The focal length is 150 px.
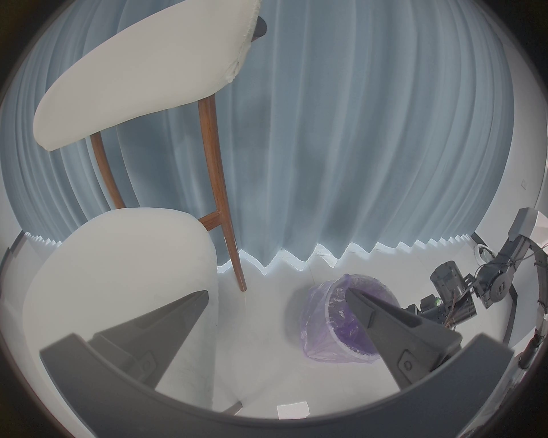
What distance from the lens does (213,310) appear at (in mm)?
134

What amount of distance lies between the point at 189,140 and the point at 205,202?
18.0 centimetres

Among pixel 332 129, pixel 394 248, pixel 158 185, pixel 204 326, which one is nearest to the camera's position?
pixel 204 326

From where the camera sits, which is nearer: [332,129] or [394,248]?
[332,129]

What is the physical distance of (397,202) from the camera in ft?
1.861

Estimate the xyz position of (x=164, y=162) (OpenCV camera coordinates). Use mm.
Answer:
(-347, -184, 384)

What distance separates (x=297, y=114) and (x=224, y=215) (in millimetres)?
336

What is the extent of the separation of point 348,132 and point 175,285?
529 millimetres

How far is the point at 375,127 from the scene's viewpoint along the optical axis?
374 millimetres

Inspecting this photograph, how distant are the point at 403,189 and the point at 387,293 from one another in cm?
46.0

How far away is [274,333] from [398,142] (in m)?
0.842

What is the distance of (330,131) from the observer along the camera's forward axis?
1.130 ft

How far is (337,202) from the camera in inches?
23.14

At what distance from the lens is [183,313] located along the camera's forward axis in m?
0.062

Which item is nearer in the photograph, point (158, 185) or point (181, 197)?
point (158, 185)

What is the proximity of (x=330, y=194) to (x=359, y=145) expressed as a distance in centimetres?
21.0

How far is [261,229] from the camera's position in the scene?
1.733ft

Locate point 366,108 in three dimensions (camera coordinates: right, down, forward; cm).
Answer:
(29.6, -35.7, 35.5)

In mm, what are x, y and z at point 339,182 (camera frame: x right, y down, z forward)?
(252, -143, 529)

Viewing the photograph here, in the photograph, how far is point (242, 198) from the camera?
1.640ft

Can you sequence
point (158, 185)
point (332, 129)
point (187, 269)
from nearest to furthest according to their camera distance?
1. point (187, 269)
2. point (332, 129)
3. point (158, 185)

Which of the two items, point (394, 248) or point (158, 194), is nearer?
point (158, 194)

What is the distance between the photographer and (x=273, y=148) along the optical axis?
0.356 metres
